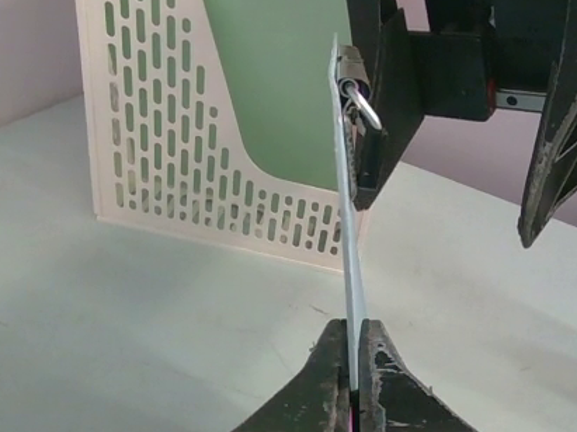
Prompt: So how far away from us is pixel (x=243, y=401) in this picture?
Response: about 44.7 centimetres

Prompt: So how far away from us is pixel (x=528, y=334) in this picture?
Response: about 53.9 centimetres

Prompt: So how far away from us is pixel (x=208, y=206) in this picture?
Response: about 57.4 centimetres

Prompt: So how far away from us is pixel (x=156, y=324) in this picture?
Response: about 50.3 centimetres

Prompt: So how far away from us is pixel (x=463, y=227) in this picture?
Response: about 67.6 centimetres

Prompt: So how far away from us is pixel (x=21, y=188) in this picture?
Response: about 63.5 centimetres

